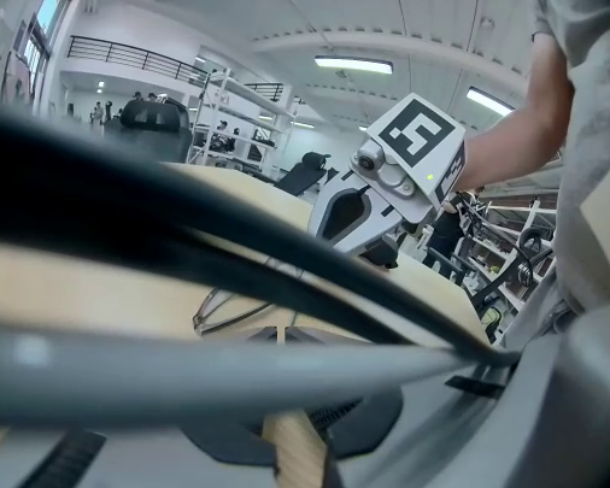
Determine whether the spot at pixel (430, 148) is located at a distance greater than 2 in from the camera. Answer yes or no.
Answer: yes
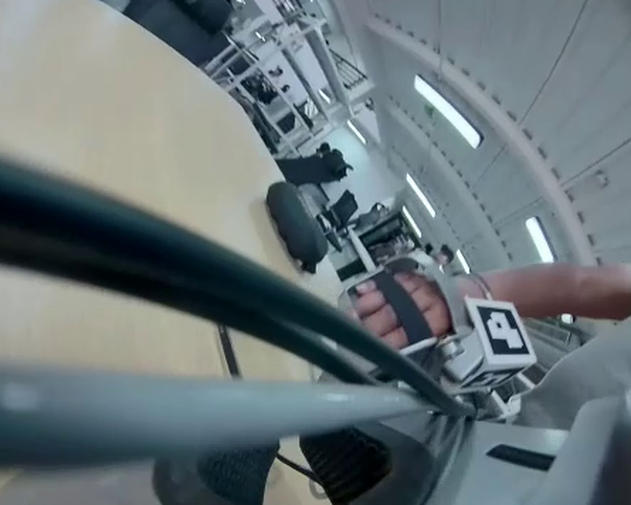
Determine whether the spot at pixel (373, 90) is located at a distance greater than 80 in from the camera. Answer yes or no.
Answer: yes
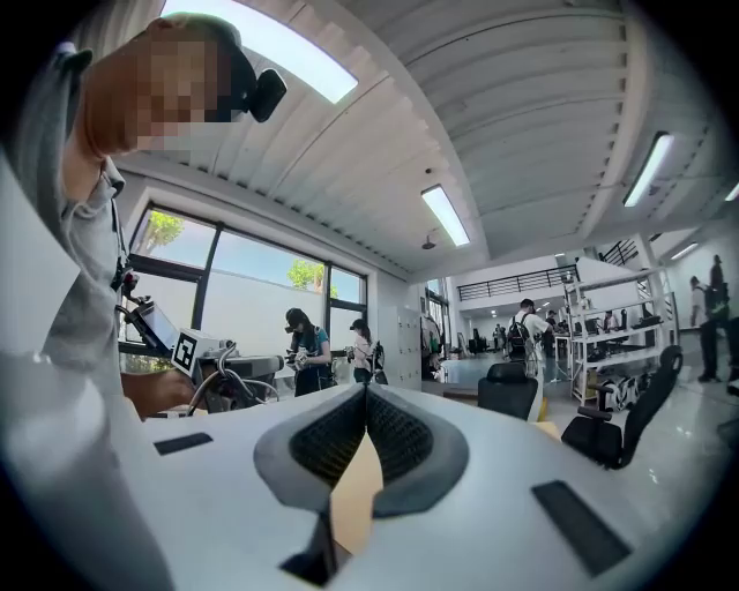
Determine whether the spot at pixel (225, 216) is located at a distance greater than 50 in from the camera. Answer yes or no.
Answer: yes
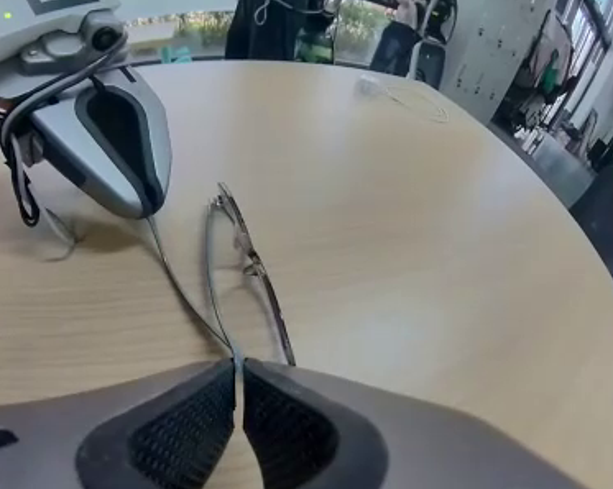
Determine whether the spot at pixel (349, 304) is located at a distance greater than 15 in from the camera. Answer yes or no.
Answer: no
